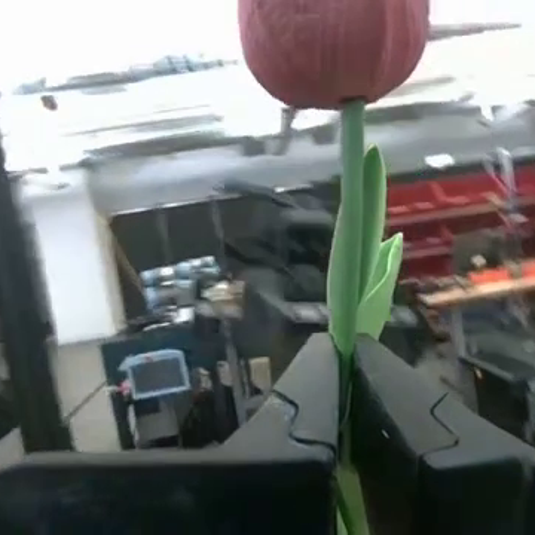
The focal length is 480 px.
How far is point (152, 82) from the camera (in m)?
4.046
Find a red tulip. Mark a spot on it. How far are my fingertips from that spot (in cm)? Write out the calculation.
Where the fingertips would meet: pixel (345, 351), depth ≈ 10.9 cm
Red tulip: pixel (333, 51), depth ≈ 8.9 cm
Forward = object depth - fingertip depth = 8.9 - 10.9 = -2.0 cm
Right of the fingertips ≈ -0.4 cm
Down from the fingertips ≈ -5.9 cm
Total distance = √(forward² + right² + down²) = √((-2.0)² + (-0.4)² + (-5.9)²) = 6.2 cm
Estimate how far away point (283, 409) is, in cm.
6.9
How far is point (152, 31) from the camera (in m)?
3.450
